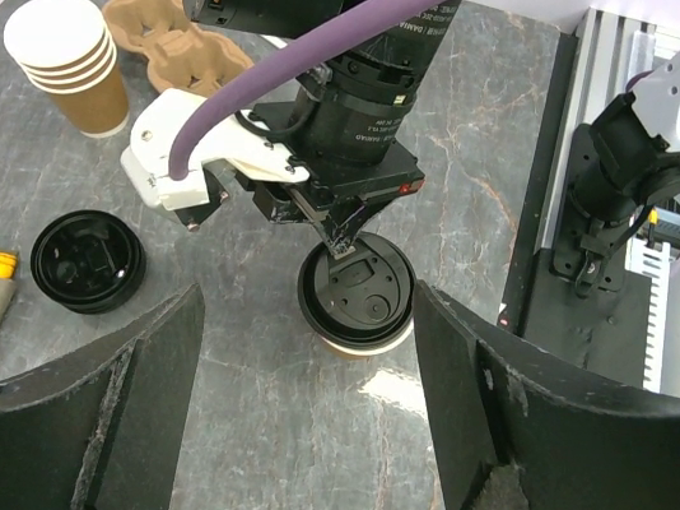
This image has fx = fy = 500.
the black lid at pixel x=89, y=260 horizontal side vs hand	left
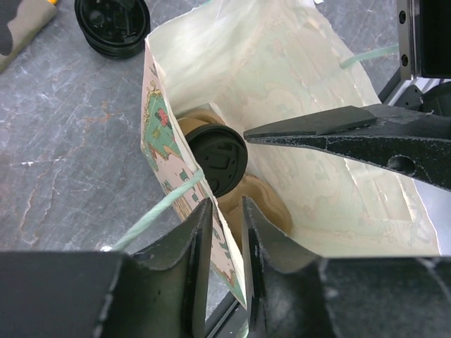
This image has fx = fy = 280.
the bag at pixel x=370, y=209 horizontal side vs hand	right
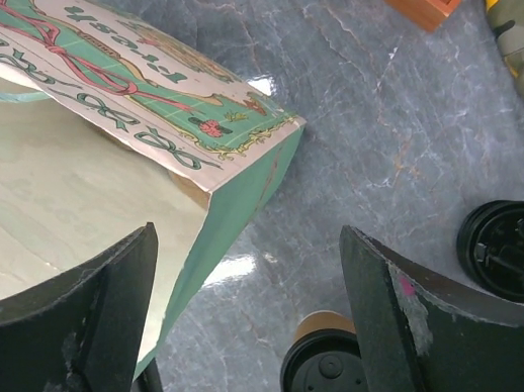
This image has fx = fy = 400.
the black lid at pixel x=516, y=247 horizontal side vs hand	right
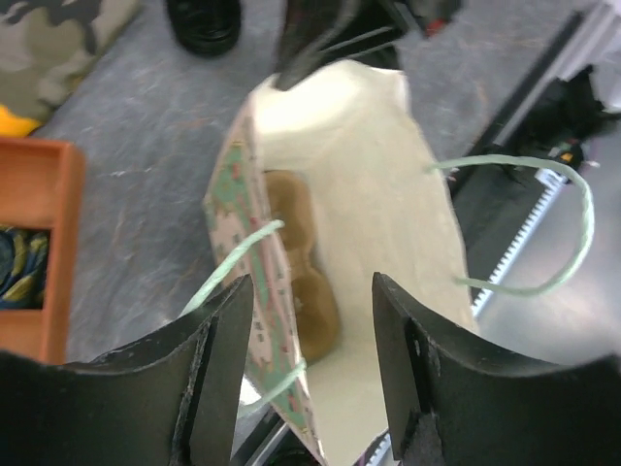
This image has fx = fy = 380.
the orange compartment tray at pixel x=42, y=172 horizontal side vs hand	left
